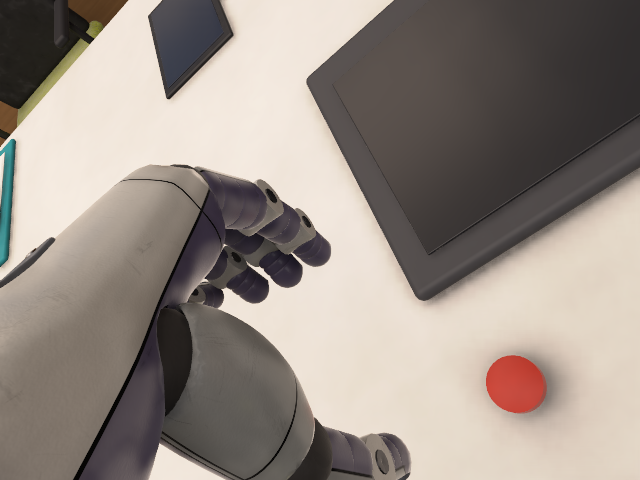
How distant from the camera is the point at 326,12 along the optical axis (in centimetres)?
66.8

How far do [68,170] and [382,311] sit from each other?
78.7 centimetres

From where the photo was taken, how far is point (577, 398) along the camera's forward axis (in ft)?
1.149

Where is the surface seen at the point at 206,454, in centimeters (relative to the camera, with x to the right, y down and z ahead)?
(-2.3, 4.3, 10.0)

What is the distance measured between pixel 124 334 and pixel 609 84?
428 mm

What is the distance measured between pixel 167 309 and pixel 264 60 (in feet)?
2.213

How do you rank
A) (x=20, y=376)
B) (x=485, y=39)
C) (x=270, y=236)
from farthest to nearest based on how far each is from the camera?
(x=485, y=39), (x=270, y=236), (x=20, y=376)

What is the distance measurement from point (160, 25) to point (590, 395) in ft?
3.034

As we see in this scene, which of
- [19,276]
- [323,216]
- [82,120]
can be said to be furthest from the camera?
[82,120]

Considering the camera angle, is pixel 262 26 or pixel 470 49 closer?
pixel 470 49

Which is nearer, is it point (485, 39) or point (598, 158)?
point (598, 158)

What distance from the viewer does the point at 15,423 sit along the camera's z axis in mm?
66

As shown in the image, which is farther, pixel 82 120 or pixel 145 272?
pixel 82 120

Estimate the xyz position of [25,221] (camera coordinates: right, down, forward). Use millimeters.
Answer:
(-608, -38, 1018)

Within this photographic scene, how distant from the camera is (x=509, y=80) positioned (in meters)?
0.445

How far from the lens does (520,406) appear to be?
34.6 cm

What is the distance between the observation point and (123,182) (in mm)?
125

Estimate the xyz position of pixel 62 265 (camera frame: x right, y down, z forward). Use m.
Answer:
(-0.048, 0.005, 0.092)

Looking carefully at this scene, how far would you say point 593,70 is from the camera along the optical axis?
1.320ft

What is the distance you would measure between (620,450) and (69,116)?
1.128m

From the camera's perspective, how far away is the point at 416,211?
17.91 inches

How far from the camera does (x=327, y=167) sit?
569 millimetres
